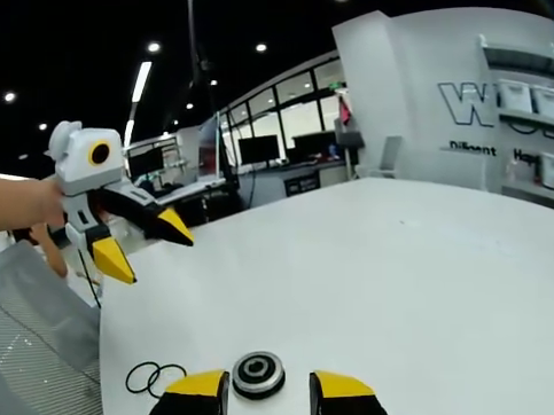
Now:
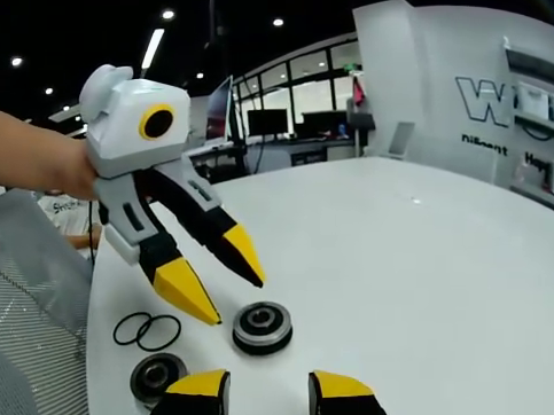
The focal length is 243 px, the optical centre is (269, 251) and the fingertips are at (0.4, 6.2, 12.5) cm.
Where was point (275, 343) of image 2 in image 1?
[270, 389]
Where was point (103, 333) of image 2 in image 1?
[115, 375]
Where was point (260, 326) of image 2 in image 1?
[256, 375]
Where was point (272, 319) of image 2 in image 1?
[266, 368]
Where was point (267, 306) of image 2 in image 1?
[261, 356]
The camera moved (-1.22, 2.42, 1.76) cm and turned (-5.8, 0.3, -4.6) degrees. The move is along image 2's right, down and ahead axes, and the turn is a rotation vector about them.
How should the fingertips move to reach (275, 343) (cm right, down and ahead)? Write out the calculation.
In image 1: (270, 389)
Lens distortion: too large to triangulate
Depth: about 15.5 cm
Right of the camera: about 0.4 cm
Down from the camera: about 6.2 cm
From the fingertips = (right, down, depth) - fingertips = (0.4, 6.2, 15.5) - (0.4, 6.2, 12.5) = (0.0, 0.0, 3.0) cm
Is that point where the fingertips would close? no
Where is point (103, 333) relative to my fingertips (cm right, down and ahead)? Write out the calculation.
In image 1: (115, 375)
Lens distortion: too large to triangulate
Depth: about 18.5 cm
Right of the camera: about -15.9 cm
Down from the camera: about 7.8 cm
From the fingertips = (right, down, depth) - fingertips = (-15.9, 7.8, 18.5) - (0.4, 6.2, 12.5) = (-16.3, 1.6, 6.0) cm
Is that point where the fingertips would close? no
